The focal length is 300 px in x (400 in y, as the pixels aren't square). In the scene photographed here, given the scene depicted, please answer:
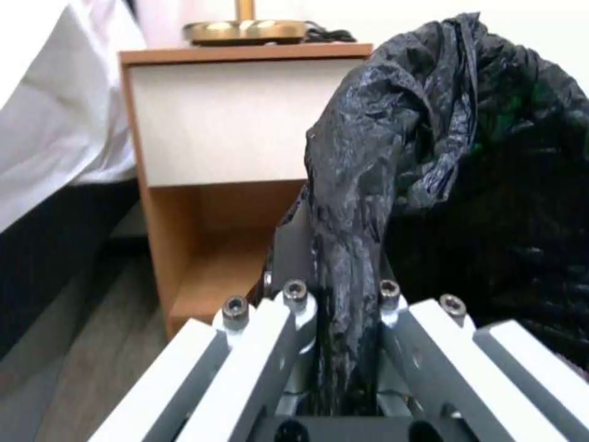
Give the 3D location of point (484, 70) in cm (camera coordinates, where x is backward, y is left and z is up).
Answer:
(-15.9, -10.3, 6.1)

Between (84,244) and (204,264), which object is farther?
(204,264)

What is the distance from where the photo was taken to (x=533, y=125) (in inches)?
6.78

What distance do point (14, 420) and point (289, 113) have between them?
1.708ft

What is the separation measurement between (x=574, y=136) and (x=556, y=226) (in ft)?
0.147

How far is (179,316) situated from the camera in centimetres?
60.1

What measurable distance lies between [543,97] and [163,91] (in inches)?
18.21

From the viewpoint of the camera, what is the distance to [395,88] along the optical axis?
0.137 m

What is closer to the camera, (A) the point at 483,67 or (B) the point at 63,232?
(A) the point at 483,67

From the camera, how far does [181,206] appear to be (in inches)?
26.44

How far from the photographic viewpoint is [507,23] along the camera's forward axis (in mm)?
738

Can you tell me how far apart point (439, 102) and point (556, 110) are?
75 mm

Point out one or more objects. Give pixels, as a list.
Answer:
- black bag (491, 185)

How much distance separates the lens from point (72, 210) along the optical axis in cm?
45.8

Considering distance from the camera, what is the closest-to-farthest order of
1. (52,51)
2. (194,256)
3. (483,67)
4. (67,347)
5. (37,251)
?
(483,67), (52,51), (37,251), (67,347), (194,256)

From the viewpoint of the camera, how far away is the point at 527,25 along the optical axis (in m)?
0.740

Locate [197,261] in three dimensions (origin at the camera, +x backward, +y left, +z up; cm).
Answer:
(-73.9, 23.6, -7.4)

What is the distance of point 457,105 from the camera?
15.4 cm
